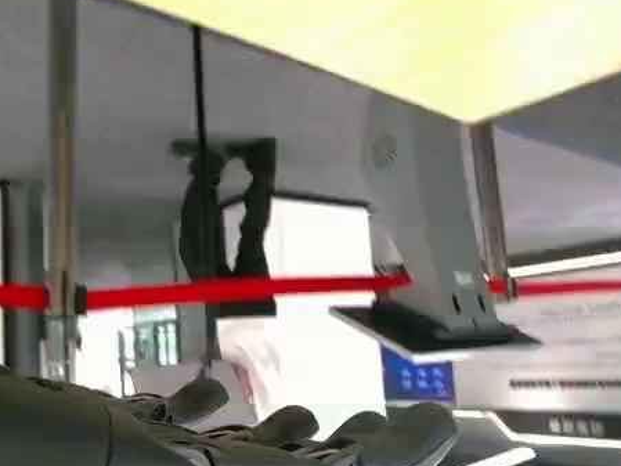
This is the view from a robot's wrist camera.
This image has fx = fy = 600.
Prompt: From this vantage point, how far off is the spot at pixel (302, 112) in feet? A rough figure will do. Return JSON.
Response: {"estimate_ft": 9}

Prompt: Tell me how far into the scene the spot at pixel (354, 259) sits, measured from the camera. Give it in feet. A rough figure will do. Return JSON.
Response: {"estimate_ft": 13}

Prompt: If I'm looking through this camera, how far away is the spot at pixel (327, 371) in feet? A rough figure will do. Return JSON.
Response: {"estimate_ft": 13}

Prompt: Please tell me the depth of the spot at pixel (130, 42) as seen from the camera. Give it in feet. A rough figure will do. Return JSON.
Response: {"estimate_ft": 6}

Prompt: What's the range from the camera to the spot at pixel (451, 227) in feet? A rough figure will do. Return JSON.
Response: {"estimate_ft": 5}

Prompt: Camera distance of the spot at pixel (439, 328) in feet? A rough figure will do. Return JSON.
Response: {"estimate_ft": 5}

